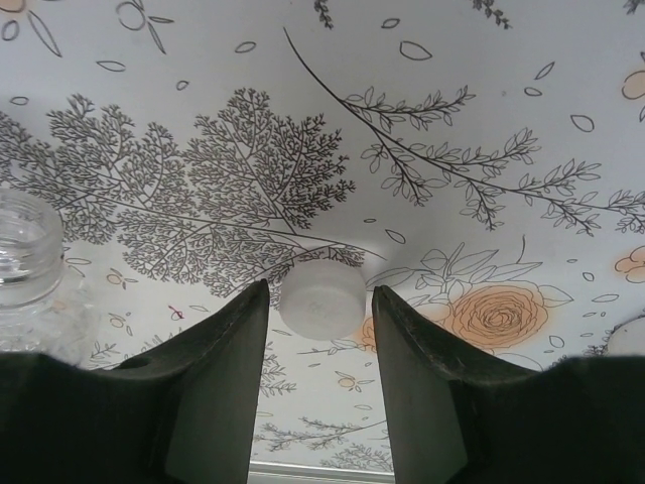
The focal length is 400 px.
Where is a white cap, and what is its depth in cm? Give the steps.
Position in the image: (323, 297)
Edge pixels: (280, 299), (365, 299)
Span in pixels = 365 - 280 = 85 px
Physical span ≈ 3.2 cm
Distance = focal length × physical span / span in pixels = 400 × 3.2 / 85 = 15.1 cm
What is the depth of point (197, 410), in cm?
6.6
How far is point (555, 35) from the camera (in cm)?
9.7
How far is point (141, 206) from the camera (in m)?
0.137
